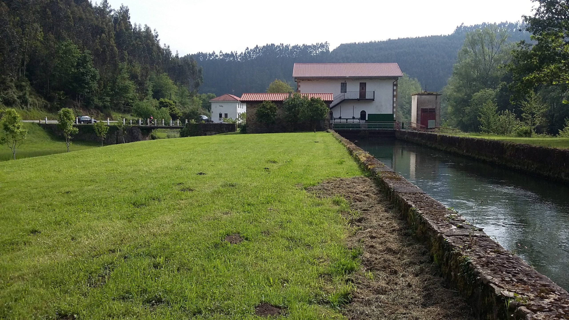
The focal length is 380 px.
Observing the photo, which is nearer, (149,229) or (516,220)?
(149,229)

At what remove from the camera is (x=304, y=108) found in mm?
33406

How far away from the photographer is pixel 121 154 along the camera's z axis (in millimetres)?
13094

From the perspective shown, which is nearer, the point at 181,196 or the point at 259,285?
the point at 259,285

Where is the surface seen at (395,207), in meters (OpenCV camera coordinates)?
(1.60, 0.68, 5.50)

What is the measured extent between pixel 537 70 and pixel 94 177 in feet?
60.2

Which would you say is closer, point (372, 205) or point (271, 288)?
point (271, 288)

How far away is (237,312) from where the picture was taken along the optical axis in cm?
271

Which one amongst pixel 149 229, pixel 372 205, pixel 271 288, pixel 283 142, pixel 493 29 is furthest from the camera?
pixel 493 29

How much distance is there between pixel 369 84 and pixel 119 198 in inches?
1550

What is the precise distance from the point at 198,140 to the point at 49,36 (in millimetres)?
51135

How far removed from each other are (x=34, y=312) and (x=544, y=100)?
37188 mm

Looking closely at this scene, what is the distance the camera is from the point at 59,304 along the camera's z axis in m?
2.78

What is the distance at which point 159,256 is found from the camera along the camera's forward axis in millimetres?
3650

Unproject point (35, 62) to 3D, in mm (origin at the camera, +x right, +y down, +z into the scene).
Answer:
(-35210, -13748, 54000)

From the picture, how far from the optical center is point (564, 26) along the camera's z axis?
1777cm

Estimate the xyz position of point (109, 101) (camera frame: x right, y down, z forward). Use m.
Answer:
(-27.42, -9.15, 59.91)

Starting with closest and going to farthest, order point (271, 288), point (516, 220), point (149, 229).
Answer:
1. point (271, 288)
2. point (149, 229)
3. point (516, 220)

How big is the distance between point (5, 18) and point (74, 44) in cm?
843

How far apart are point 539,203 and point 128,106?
65702 millimetres

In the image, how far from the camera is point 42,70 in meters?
53.4

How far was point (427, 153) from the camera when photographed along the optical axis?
19.8 metres

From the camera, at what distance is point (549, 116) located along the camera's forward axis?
1216 inches
